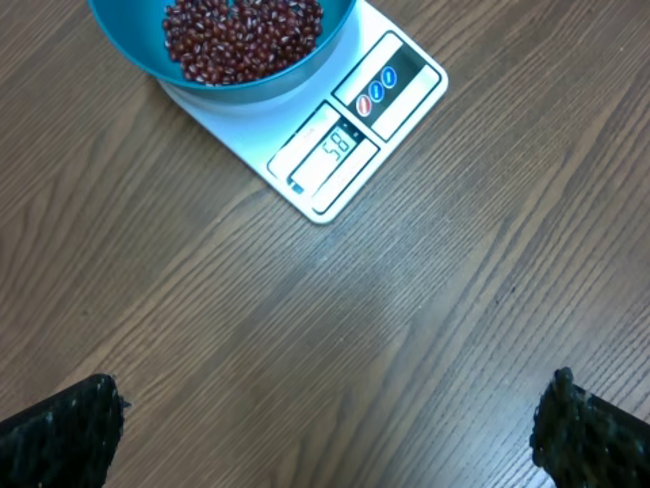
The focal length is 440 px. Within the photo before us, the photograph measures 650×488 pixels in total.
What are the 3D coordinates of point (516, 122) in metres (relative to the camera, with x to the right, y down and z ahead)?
(0.149, -0.094, 0.338)

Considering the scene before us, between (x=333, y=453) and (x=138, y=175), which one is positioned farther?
(x=138, y=175)

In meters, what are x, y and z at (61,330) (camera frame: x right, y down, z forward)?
(-0.202, 0.066, 0.340)

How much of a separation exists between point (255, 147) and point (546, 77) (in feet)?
0.767

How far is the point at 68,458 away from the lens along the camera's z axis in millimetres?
80

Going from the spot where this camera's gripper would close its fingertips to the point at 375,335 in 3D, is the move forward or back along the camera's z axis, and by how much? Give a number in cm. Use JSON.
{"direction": "forward", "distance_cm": 23.2}

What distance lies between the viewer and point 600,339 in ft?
1.044

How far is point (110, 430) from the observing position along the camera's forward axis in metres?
0.093

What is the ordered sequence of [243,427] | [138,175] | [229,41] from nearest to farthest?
[229,41], [243,427], [138,175]

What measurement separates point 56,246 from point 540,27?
0.421m

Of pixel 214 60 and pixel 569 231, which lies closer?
pixel 214 60

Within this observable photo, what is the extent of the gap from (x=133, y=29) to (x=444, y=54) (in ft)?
0.746

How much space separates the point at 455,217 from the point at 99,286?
27.9 centimetres

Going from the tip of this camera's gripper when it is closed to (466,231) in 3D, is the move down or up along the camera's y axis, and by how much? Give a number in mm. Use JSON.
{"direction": "up", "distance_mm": 44}

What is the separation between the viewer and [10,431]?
0.221 feet

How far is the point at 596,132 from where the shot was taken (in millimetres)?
334

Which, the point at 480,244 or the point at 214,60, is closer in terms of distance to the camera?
the point at 214,60

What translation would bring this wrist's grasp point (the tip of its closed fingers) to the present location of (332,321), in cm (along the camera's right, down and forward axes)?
(0.4, 2.4, 23.5)

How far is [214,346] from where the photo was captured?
0.333 metres

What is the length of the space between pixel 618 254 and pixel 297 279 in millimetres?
243

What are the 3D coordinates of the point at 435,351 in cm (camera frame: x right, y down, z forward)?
(8.2, 8.0, 32.4)

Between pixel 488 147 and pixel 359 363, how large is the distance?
0.193 meters

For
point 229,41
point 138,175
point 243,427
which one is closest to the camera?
point 229,41

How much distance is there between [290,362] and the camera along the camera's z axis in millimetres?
329

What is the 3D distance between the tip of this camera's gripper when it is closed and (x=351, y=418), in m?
0.246

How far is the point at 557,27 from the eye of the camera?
344mm

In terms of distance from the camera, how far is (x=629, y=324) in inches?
12.53
